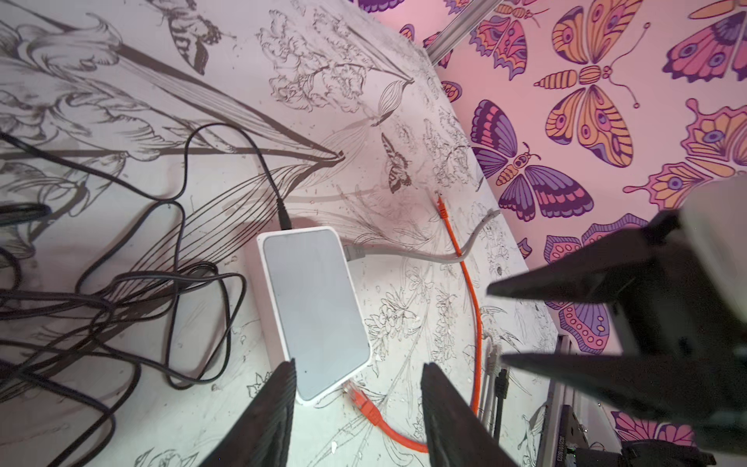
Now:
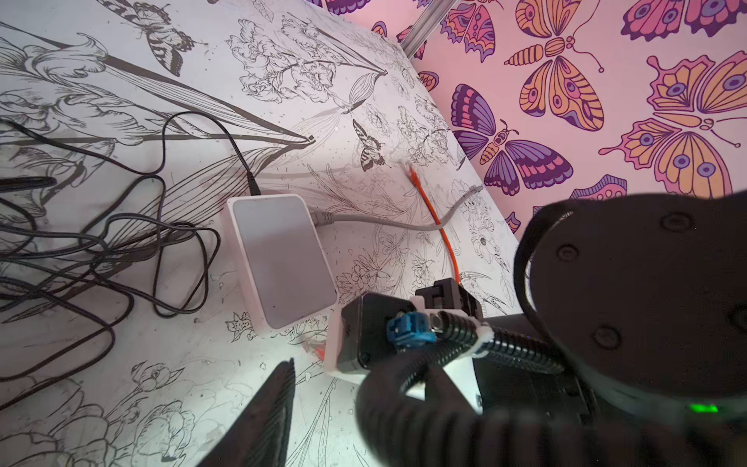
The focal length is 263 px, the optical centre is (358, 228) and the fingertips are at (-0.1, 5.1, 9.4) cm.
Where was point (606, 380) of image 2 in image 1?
out of view
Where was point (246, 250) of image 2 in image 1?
[277, 300]
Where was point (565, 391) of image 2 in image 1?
out of view
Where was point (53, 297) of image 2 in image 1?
[40, 380]
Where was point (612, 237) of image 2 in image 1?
out of view
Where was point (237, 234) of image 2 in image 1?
[267, 280]
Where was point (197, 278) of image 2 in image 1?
[217, 333]
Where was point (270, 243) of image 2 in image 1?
[302, 289]
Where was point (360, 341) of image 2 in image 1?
out of view
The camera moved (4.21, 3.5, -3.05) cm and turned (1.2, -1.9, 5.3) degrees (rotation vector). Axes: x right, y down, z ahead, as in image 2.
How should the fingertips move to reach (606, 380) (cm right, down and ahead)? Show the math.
Same point in image 1: out of view, so can't triangulate
Depth by eye ≈ 7.9 cm
Right of the camera ≈ 7.5 cm
Down from the camera ≈ 4.3 cm
From the fingertips = (right, down, depth) − fingertips = (7.5, 4.3, 7.9) − (-0.1, 5.1, 9.4) = (7.6, -0.8, -1.5) cm
Would closing now pinch that exact spot? no
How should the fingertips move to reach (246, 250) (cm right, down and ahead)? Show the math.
Same point in image 1: (277, 300)
Lens distortion: small
Without the rotation = (277, 300) rotated by (-1.2, 1.9, -5.3) degrees = (293, 312)
Disparity in y = 312 − 250 = 62 px
Pixels from centre = 312 − 228 = 84 px
Depth = (focal length × move down − pixels from centre × move ahead) ÷ disparity = (263 × 3.5 − 84 × (-3.05)) ÷ 62 = (920.5 − (-256.2)) ÷ 62 = 1176.7 ÷ 62 = 19.0 cm
Right of the camera = (x − centre x) × depth ÷ focal length = (246 − 358) × 19.0 ÷ 263 = -8.1 cm
Down from the camera = (y − centre y) × depth ÷ focal length = (250 − 228) × 19.0 ÷ 263 = 1.6 cm
From the fingertips = (right, down, depth) − fingertips = (-8.1, 1.6, 19.0) − (-0.1, 5.1, 9.4) = (-8.0, -3.5, 9.6) cm
Would closing now pinch that exact spot? no
